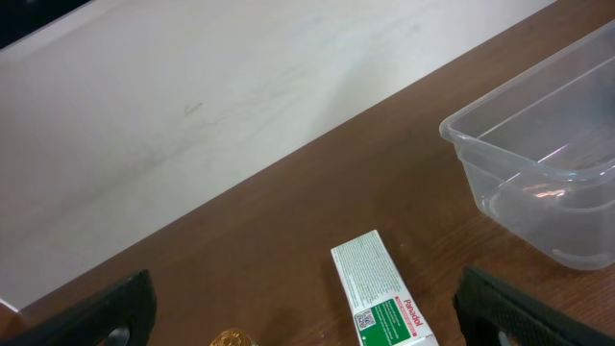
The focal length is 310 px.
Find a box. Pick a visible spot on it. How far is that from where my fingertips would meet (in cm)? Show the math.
Where the fingertips would meet: at (305, 284), depth ~ 9.5 cm
Box: at (387, 316), depth ~ 23.3 cm
Ahead = object depth - fingertip depth = 23.3 - 9.5 = 13.8 cm
Right of the fingertips ~ 6.0 cm
Down from the fingertips ~ 7.3 cm
Straight-line distance = sqrt(ahead**2 + right**2 + down**2) = sqrt(13.8**2 + 6.0**2 + 7.3**2) = 16.7 cm
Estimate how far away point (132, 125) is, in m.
0.550
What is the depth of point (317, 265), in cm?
35.2
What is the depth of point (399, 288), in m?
0.249
